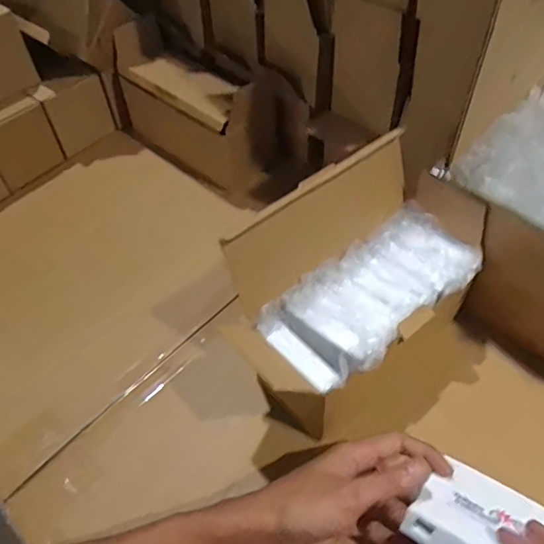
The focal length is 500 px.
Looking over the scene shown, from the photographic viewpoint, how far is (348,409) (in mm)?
473

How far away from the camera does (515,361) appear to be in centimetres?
51.4

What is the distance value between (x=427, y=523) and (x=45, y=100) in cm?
66.3

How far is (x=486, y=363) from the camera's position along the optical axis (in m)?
0.51

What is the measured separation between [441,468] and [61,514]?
0.32 meters

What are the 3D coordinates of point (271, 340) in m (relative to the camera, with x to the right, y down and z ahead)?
(-0.001, 0.058, 0.429)

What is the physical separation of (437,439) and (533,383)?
0.393ft

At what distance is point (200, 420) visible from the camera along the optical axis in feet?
1.57

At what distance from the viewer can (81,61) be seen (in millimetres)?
686

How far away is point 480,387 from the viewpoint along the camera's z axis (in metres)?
0.50

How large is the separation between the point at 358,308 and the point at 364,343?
0.04 metres

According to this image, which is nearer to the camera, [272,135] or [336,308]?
[336,308]

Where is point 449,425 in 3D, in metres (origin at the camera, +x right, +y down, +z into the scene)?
(0.167, 0.145, 0.473)

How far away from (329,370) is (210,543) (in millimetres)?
154

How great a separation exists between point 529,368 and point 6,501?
19.84 inches

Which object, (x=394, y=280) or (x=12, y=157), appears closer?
(x=394, y=280)

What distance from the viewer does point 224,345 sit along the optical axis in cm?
52.6

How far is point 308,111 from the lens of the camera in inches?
25.53

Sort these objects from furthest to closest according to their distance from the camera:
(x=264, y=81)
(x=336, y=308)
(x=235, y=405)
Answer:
(x=264, y=81), (x=235, y=405), (x=336, y=308)

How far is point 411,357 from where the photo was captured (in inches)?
19.83

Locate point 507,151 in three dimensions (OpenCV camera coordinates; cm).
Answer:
(20.8, -10.6, 44.3)

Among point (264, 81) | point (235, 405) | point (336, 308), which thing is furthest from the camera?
point (264, 81)

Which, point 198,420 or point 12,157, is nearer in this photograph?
point 198,420
